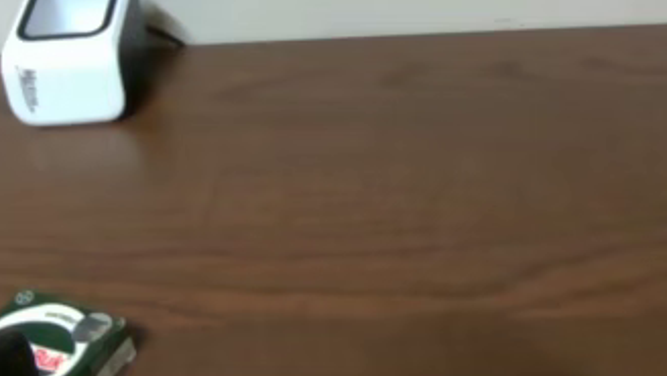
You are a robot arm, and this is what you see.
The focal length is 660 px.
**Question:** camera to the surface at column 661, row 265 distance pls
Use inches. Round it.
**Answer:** 13

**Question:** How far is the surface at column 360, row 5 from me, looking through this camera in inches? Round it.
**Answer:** 23

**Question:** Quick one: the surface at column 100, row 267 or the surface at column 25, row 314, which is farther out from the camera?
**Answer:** surface at column 100, row 267

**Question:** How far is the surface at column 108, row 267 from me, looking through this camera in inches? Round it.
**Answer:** 15

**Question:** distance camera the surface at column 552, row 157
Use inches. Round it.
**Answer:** 16

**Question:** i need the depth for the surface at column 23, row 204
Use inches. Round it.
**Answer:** 17

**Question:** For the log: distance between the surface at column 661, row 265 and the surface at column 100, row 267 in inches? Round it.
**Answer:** 12

